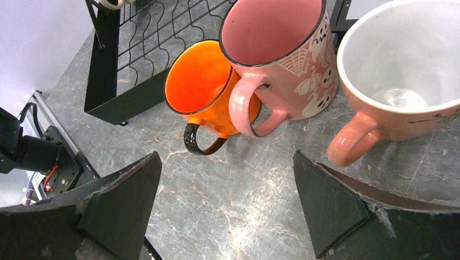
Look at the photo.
The off-center distance of the cream mug at (398, 54) from the gripper centerline is 138 mm right.
The along-axis distance from the fingertips to the cream mug at (398, 54) works out to 84 mm.
